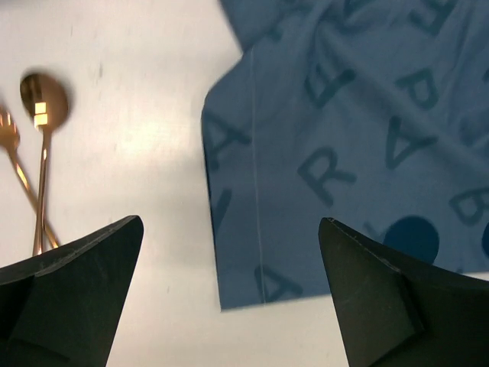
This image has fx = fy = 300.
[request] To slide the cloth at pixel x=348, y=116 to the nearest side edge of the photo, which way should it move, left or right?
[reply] right
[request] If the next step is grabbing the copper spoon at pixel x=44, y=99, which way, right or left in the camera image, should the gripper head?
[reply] left
